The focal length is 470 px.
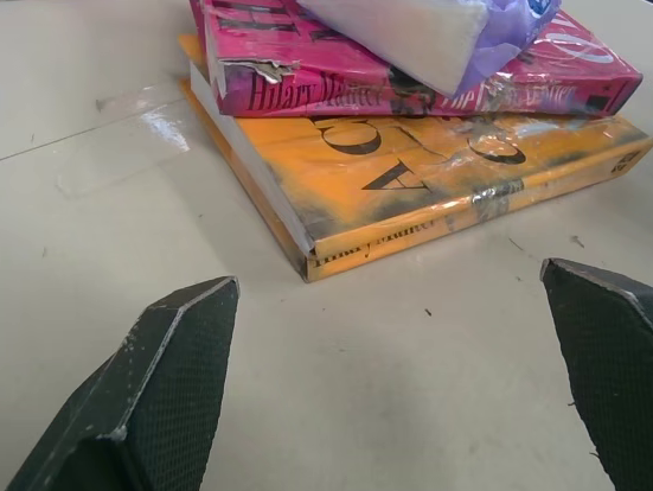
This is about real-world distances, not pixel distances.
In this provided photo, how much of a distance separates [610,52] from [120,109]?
0.29 metres

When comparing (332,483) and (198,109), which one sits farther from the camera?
(198,109)

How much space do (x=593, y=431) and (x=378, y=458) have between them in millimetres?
77

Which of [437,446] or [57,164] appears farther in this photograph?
[57,164]

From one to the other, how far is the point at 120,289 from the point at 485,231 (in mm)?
166

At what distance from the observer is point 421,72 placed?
202 millimetres

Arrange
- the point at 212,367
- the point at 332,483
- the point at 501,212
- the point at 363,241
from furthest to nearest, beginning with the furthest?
the point at 501,212, the point at 363,241, the point at 332,483, the point at 212,367

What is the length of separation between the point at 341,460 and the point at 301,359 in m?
0.04

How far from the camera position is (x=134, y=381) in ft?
0.20

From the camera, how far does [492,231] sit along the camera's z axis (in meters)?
0.23

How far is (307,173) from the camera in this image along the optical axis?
195mm

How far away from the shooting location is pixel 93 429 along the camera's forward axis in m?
0.06

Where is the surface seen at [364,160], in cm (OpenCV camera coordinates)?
(1.7, -3.7, 20.9)

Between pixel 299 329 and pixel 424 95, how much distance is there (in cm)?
12.8

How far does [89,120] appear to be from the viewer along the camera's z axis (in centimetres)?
23.8

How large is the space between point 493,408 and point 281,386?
0.242 ft

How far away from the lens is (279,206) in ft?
0.62

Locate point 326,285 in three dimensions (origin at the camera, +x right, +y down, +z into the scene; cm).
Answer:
(0.0, 1.6, 18.8)

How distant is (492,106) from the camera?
24.4 centimetres

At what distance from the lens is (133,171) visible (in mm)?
218

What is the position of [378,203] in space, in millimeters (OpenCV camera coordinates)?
(21, -17, 193)

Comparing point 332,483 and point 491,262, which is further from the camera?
point 491,262

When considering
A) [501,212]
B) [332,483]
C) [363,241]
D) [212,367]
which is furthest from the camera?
[501,212]
